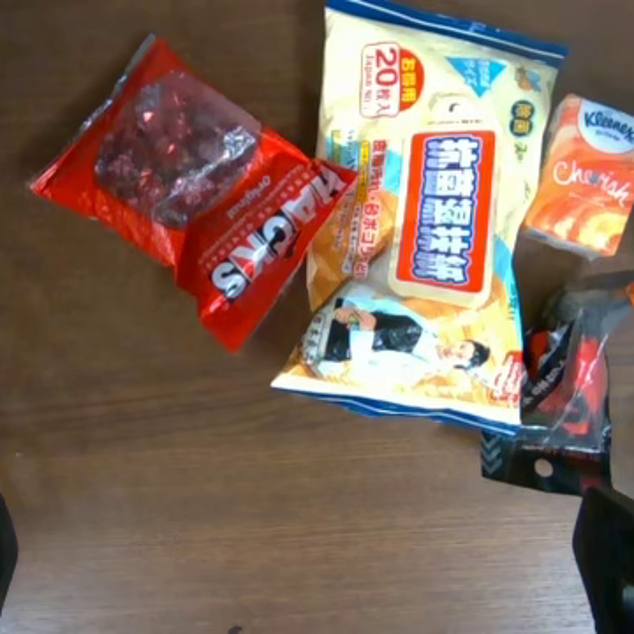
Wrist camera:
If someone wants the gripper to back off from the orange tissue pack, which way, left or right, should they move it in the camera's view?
left
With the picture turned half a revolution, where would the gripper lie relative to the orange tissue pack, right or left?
right
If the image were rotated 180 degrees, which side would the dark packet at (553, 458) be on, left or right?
left
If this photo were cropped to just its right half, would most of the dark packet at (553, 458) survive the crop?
yes
